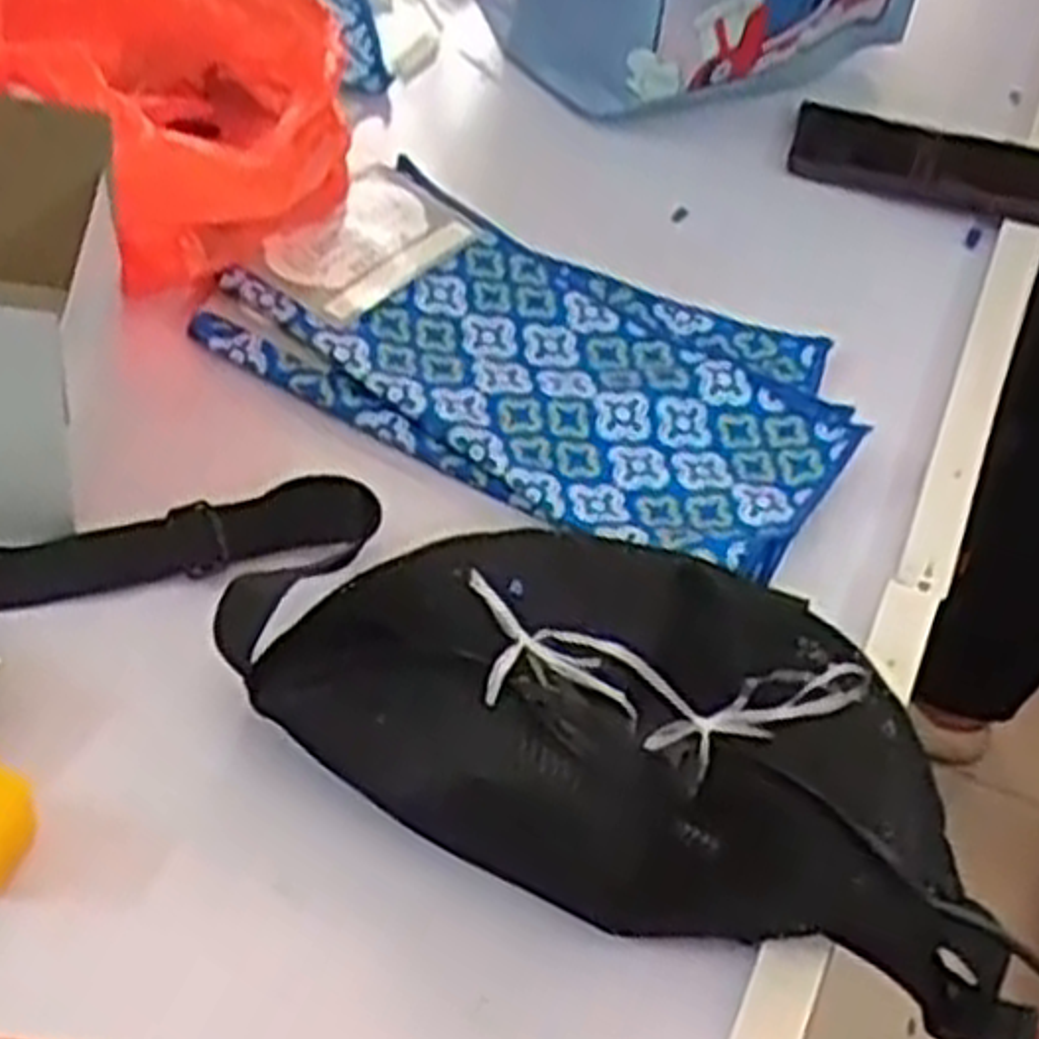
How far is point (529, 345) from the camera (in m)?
0.714
